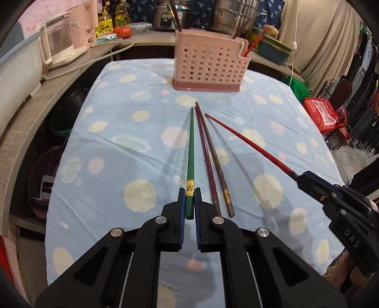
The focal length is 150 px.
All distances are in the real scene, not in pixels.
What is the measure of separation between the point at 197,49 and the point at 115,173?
28.5cm

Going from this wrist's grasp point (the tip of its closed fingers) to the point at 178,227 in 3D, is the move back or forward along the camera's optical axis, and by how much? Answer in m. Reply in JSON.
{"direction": "back", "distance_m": 0.053}

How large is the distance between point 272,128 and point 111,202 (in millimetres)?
354

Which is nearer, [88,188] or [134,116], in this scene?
[88,188]

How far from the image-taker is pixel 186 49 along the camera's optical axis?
25.0cm

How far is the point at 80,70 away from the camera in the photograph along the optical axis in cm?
27.1

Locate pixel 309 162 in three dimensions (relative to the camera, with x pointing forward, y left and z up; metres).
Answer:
(0.260, -0.283, -0.020)

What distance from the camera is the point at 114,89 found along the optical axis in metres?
0.315

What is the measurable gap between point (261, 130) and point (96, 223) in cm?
34.9

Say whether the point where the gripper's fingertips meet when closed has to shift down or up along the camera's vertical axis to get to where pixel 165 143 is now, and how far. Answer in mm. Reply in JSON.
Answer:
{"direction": "up", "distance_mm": 52}

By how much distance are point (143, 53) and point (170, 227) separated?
2.620ft

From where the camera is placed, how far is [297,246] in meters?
0.155

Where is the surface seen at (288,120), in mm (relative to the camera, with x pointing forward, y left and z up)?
(333, -277, 94)

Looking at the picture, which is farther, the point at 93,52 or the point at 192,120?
the point at 93,52

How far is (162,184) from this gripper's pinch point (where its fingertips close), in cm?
7.9

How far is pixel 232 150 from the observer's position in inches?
9.75

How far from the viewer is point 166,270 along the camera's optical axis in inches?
5.26

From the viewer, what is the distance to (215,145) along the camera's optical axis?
9.80 inches

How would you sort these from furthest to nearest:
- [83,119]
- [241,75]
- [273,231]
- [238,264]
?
[241,75]
[83,119]
[273,231]
[238,264]

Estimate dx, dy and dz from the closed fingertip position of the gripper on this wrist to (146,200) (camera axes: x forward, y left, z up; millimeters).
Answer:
(52, 58, -28)

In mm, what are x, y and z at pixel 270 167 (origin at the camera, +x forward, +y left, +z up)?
(238, -149, -24)

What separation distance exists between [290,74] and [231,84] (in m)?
0.632

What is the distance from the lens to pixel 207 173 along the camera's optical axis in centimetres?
21.7

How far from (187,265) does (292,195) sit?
21.1cm

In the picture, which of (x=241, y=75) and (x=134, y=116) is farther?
(x=241, y=75)

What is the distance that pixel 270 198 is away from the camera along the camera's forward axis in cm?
20.4

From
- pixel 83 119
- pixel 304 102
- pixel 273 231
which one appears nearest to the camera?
pixel 273 231
